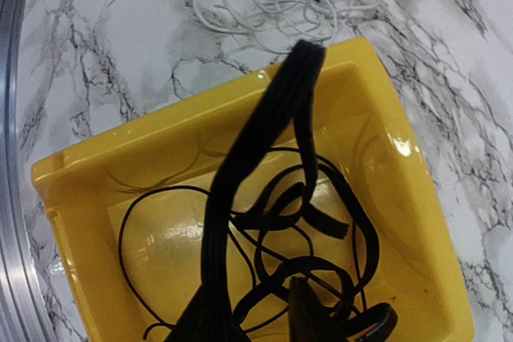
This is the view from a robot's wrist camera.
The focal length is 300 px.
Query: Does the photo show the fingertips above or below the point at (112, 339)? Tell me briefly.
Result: The fingertips appear above the point at (112, 339) in the photo.
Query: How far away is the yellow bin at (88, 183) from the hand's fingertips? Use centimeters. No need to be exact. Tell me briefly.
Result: Right now, the yellow bin at (88, 183) is 8 cm from the gripper tips.
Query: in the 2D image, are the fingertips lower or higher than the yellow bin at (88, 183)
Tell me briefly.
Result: In the 2D image, the fingertips appear lower than the yellow bin at (88, 183).
